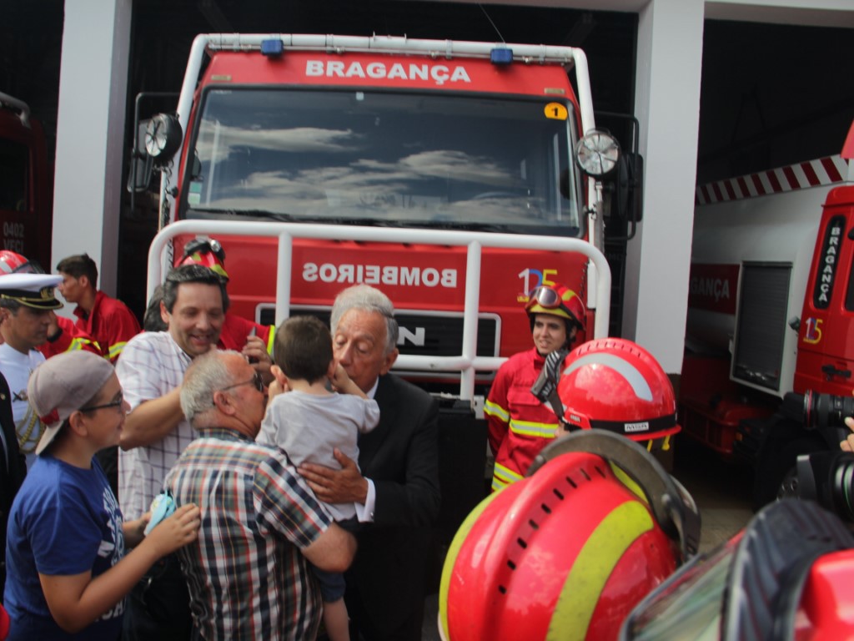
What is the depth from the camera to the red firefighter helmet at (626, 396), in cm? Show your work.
Edges: (556, 389), (674, 390)
Actual size parallel to the image plane ≈ 25.9 cm
Size in the image = √((674 − 556)² + (390 − 389)²) = 118 px
Focal length ≈ 780 px
Distance = focal length × actual size ÷ size in the image = 780 × 25.9 ÷ 118 = 171.2 cm
